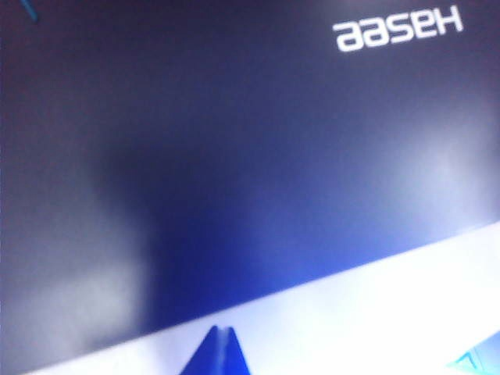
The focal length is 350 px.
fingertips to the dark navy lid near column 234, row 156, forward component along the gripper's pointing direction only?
0.026 m
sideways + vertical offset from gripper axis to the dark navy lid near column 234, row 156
0.003 m to the right / 0.039 m up
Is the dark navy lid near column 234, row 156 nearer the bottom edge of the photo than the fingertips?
no
